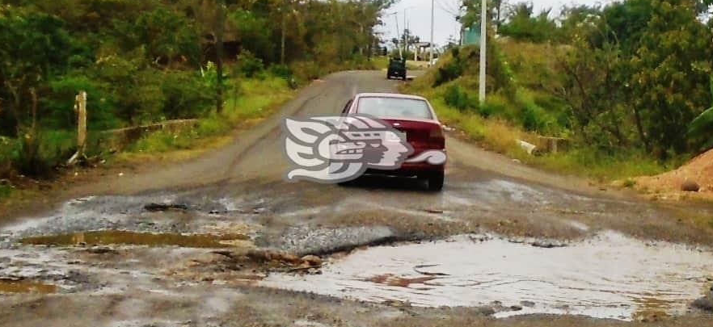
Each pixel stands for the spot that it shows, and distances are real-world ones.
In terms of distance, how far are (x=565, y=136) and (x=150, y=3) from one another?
98.8ft

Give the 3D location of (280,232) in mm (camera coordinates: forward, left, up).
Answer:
(10983, 878, -798)

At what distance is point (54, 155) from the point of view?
16552 mm

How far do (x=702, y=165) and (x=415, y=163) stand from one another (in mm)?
6845

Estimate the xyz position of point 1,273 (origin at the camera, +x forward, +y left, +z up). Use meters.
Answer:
(8.18, 3.07, -0.95)

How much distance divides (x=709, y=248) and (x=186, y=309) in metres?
6.98

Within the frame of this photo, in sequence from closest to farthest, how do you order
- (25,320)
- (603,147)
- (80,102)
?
(25,320) → (80,102) → (603,147)

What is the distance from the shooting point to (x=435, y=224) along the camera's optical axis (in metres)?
11.7

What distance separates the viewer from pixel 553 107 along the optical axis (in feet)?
162

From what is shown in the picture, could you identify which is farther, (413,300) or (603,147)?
(603,147)

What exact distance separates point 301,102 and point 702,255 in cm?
3811

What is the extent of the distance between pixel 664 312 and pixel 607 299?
0.65m

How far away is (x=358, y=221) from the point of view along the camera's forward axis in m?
11.7

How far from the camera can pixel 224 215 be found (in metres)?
12.3

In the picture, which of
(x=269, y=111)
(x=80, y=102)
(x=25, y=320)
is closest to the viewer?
(x=25, y=320)

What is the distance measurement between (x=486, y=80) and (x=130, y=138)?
26188 mm

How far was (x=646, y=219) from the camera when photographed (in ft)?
43.9

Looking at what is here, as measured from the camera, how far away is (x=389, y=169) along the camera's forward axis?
49.0 feet

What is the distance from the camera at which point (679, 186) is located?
18.0 metres

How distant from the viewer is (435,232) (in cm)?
1129

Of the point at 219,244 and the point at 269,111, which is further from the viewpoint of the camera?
the point at 269,111

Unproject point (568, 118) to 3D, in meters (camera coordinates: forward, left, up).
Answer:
(33.52, -7.56, 1.61)

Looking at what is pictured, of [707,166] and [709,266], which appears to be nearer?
[709,266]
